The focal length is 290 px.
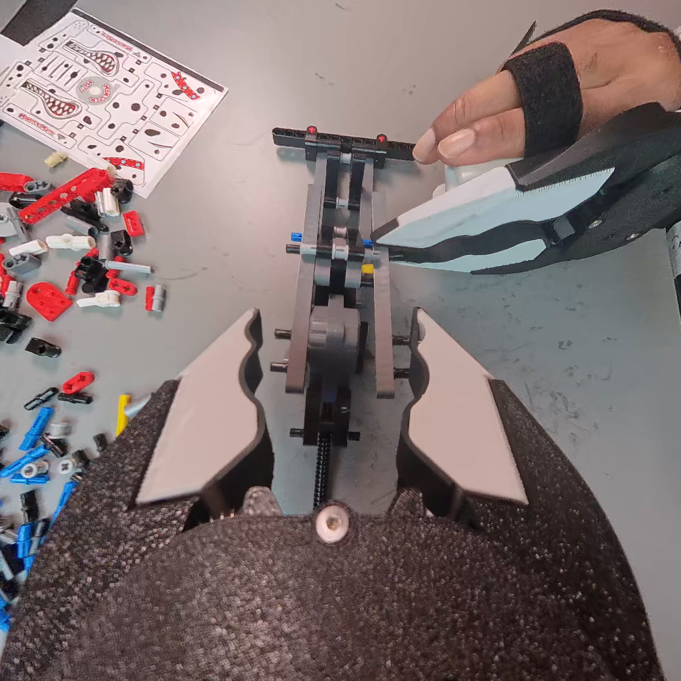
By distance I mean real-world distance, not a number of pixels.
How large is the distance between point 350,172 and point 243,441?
18.9 centimetres

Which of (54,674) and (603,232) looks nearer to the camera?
(54,674)

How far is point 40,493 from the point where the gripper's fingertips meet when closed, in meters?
0.193

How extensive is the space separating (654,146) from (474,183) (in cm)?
6.4

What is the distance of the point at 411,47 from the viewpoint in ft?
0.768

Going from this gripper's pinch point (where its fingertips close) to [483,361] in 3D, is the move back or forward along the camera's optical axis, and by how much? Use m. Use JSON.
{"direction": "forward", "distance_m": 0.036}

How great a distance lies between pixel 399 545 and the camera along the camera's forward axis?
0.160 feet

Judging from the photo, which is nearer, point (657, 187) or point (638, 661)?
point (638, 661)

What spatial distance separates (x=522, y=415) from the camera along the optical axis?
79 mm

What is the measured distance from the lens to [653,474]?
0.596 ft

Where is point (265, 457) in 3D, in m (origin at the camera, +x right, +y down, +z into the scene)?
(-0.019, 0.030, 0.072)

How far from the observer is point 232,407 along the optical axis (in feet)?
0.263

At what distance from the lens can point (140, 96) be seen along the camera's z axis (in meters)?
0.208

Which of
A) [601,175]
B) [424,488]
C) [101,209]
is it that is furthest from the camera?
[101,209]

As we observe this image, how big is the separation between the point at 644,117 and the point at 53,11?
38.7 cm

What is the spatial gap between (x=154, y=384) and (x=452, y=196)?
0.193 metres

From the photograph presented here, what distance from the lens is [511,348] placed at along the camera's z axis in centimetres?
19.2

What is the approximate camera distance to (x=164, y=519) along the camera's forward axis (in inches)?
2.20

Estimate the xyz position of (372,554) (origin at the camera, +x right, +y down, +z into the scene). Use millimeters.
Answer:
(5, 36, 48)

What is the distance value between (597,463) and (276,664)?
22.6 cm

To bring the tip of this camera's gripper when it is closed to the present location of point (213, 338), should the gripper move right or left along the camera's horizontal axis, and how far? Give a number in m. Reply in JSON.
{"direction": "left", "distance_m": 0.080}

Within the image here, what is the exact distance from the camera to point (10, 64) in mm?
200

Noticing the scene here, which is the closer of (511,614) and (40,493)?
(511,614)

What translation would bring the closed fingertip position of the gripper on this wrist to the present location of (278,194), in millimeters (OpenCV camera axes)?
(-44, -89, 49)

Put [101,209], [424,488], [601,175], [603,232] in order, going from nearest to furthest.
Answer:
[424,488]
[601,175]
[603,232]
[101,209]

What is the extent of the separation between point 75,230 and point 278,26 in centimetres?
22.2

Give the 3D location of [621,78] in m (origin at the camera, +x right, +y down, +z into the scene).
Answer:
(0.121, -0.112, 0.123)
